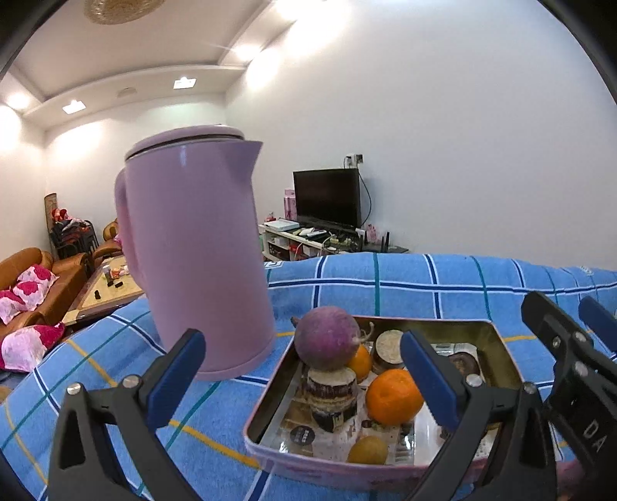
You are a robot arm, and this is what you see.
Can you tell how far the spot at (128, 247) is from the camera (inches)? Around 8.7 in.
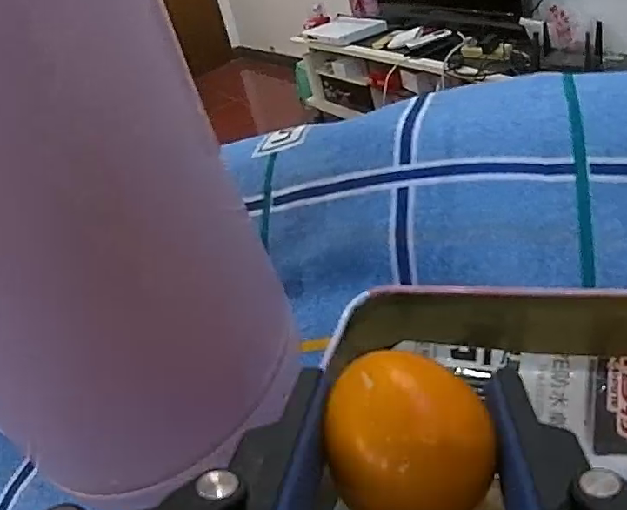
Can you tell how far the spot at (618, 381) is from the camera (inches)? Around 5.9 in.
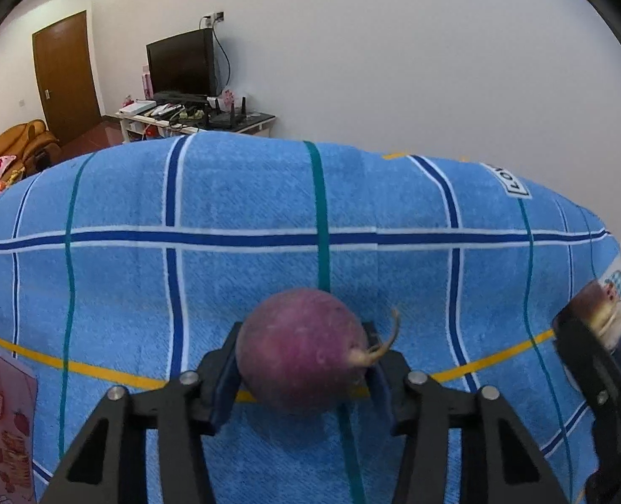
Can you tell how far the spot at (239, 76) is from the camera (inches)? Around 46.2 in.
